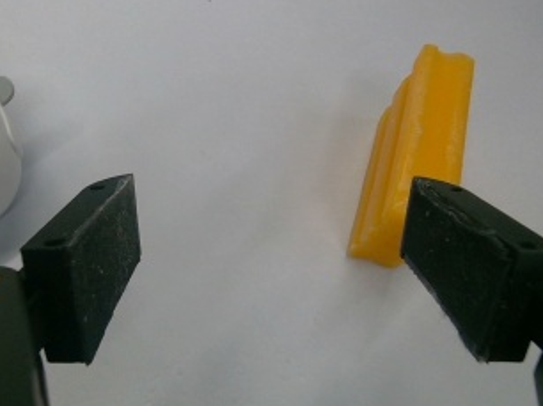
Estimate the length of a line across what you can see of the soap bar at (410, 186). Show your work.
Physical span ≈ 12.0 cm
Edge pixels: (390, 266), (445, 53)
Span in the image = √((445 − 390)² + (266 − 53)²) = 220 px
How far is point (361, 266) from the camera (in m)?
0.228
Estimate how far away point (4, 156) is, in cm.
19.3
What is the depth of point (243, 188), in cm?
24.6
